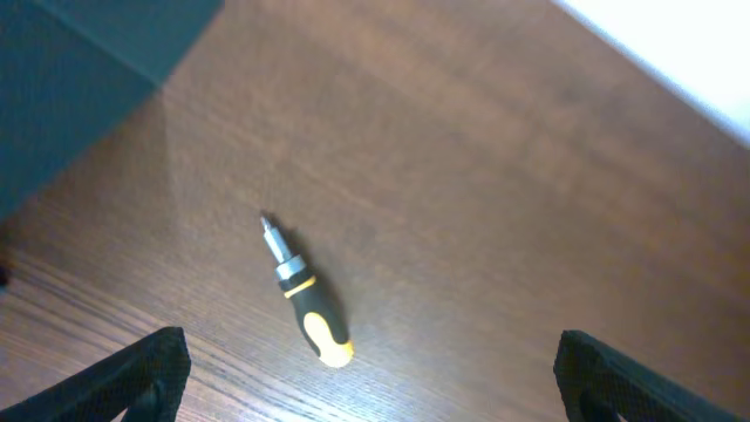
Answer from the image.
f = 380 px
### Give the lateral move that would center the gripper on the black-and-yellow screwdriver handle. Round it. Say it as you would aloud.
Left four centimetres.

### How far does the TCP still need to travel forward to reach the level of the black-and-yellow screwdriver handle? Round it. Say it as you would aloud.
Fourteen centimetres.

